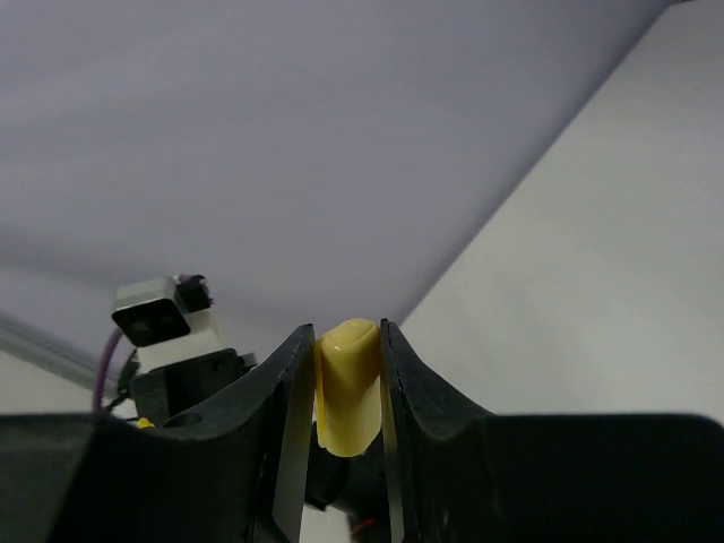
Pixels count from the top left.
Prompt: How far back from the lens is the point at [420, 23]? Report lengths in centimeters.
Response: Somewhere near 61.7 centimeters.

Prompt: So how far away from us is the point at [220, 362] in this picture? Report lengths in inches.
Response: Looks like 11.4 inches.

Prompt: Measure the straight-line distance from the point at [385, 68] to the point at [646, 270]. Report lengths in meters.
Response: It's about 0.435 meters.

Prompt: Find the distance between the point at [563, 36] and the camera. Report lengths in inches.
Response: I'd estimate 25.2 inches.

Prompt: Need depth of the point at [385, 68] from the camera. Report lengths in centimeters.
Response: Roughly 63.6 centimeters.

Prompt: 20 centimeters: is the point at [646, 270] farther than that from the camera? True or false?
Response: true

